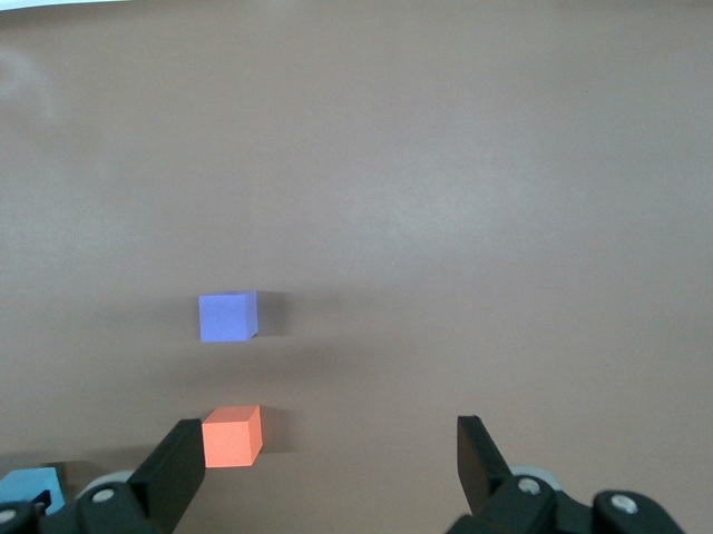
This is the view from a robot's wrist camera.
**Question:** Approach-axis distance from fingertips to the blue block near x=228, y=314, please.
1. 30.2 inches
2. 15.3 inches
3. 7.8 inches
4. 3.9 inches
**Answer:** 2

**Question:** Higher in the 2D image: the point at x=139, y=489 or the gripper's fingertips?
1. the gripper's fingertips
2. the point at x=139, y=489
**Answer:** 1

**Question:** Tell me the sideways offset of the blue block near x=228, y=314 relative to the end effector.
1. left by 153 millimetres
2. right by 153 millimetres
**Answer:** 1

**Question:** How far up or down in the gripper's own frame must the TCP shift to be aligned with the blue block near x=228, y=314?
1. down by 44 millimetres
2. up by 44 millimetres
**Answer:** 1

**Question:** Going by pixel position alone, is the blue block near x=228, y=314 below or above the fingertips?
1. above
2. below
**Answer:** 1

